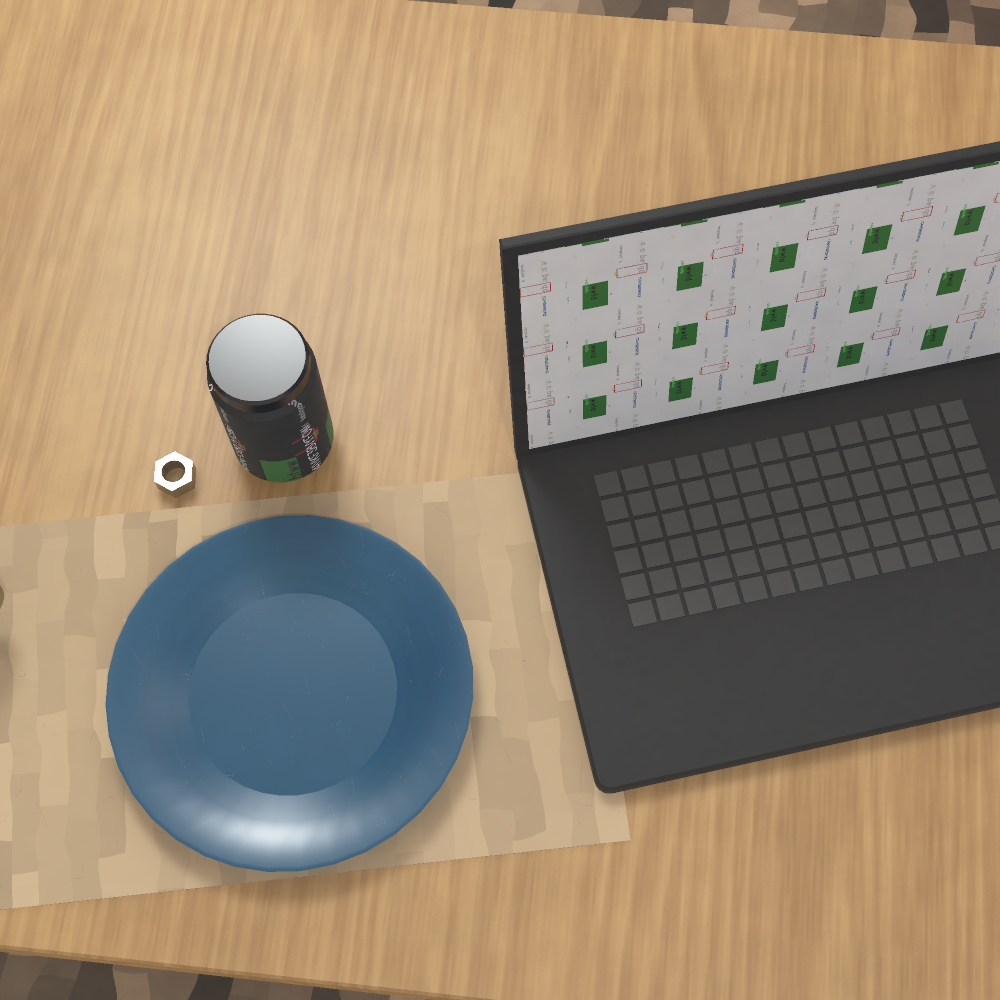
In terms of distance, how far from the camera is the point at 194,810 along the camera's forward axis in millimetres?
1012

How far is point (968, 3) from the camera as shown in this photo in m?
2.078

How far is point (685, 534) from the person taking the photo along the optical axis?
1.080 metres

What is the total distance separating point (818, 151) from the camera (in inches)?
47.60

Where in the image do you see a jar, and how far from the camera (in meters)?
(270, 397), 0.998 meters

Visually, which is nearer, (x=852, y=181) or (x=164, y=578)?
(x=852, y=181)

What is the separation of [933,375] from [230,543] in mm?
501

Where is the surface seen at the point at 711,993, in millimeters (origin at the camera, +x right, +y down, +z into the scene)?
(129, 302, 980)

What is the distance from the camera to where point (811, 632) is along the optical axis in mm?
1053

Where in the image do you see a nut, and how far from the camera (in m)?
[168,466], 1.110 m

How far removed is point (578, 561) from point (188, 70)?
50.6cm

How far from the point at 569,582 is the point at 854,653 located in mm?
192

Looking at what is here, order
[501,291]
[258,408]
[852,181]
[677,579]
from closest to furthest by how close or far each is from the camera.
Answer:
1. [852,181]
2. [258,408]
3. [677,579]
4. [501,291]

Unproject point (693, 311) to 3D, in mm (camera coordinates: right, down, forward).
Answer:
(121, -118, 1004)

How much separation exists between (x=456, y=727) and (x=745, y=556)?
22.5 cm

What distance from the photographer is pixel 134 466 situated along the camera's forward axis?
1.118 meters

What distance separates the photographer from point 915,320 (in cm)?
106.4

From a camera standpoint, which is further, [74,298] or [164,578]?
[74,298]

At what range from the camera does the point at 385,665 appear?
41.57 inches
